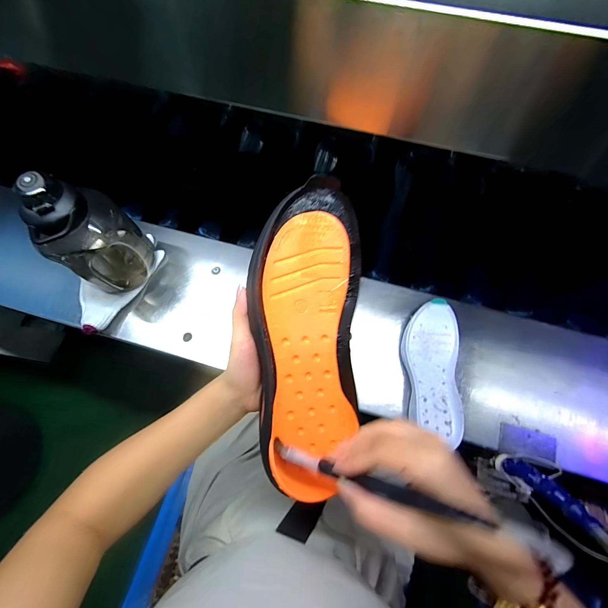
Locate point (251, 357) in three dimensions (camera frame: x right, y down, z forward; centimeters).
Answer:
(-5.1, 5.2, 29.3)

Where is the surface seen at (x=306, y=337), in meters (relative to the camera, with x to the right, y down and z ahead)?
(0.003, 0.034, 0.309)

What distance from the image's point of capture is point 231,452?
459 millimetres

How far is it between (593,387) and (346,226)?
0.507 metres

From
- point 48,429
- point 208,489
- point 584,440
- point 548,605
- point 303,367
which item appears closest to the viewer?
point 548,605

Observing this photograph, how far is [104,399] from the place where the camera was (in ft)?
4.026

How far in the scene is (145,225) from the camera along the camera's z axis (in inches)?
24.26

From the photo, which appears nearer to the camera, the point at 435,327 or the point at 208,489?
the point at 208,489

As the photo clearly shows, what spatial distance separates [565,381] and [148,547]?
0.753m

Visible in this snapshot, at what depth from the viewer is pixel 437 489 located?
18.6 centimetres

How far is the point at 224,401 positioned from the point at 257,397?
32 millimetres

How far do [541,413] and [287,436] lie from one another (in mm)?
450

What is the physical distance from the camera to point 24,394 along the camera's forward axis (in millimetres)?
1075

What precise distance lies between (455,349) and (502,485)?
242 mm

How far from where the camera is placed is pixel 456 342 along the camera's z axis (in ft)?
1.663

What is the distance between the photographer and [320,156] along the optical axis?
0.733m

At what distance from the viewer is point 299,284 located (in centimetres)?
30.9

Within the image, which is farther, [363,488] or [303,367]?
[303,367]

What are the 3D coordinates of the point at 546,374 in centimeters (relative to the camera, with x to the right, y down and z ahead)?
(40.2, 11.7, 50.5)

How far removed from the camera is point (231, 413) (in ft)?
0.997

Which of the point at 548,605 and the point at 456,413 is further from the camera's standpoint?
the point at 456,413

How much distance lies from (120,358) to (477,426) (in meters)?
1.274

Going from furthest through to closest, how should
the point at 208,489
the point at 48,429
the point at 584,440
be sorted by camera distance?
the point at 48,429 → the point at 584,440 → the point at 208,489
